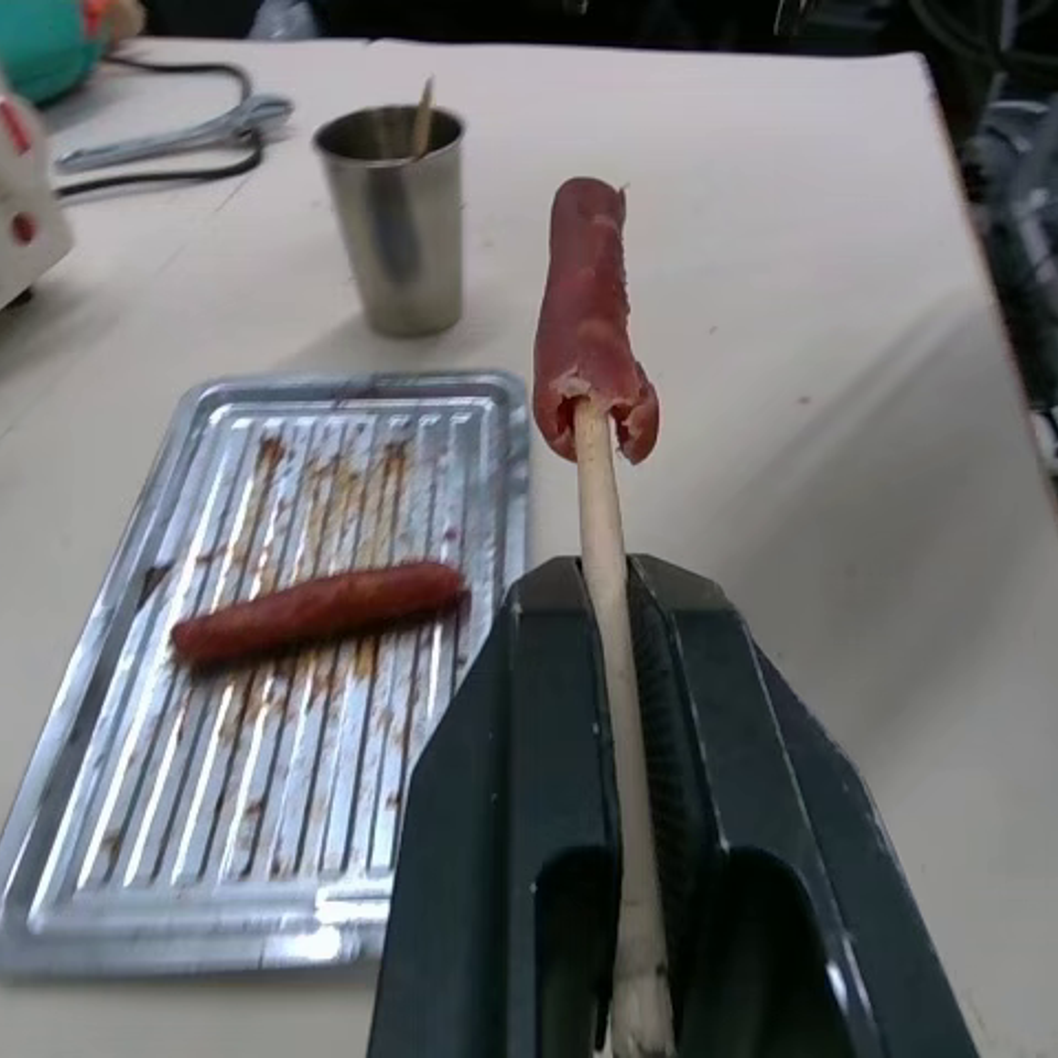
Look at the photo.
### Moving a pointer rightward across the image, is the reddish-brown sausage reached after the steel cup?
Yes

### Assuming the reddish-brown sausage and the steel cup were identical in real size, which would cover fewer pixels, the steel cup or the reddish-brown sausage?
The steel cup

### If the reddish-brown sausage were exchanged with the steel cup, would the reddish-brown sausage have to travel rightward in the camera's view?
No

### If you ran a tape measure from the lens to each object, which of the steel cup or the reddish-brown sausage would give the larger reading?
The steel cup

